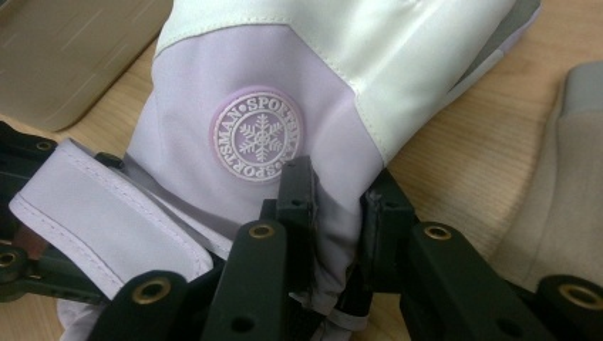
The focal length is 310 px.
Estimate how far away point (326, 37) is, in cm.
8.2
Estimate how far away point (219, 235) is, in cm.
8.9
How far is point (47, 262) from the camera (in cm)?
8.6
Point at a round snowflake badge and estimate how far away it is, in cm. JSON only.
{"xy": [258, 124], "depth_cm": 8.7}
